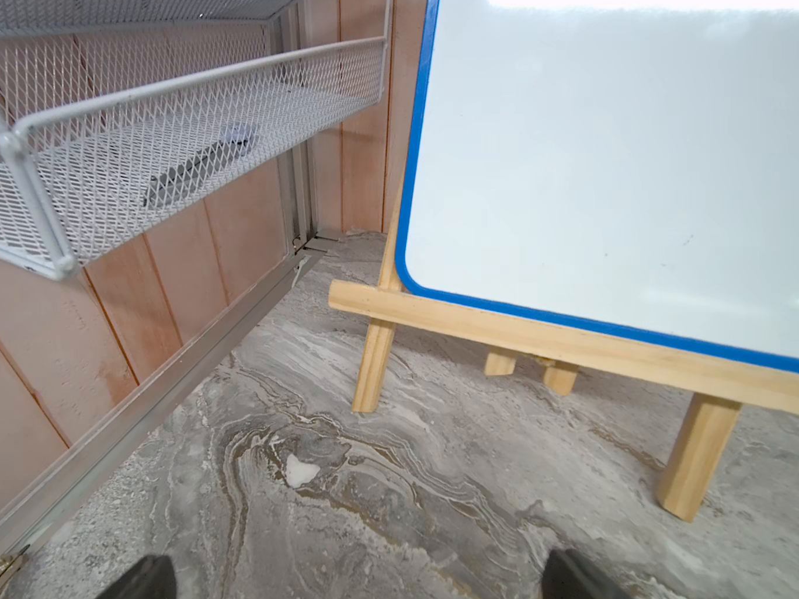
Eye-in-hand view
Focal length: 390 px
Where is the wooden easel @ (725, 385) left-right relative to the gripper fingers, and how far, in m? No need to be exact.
0.15 right

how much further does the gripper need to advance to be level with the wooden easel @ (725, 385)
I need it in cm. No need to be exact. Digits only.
7

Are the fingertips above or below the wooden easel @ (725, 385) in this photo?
below

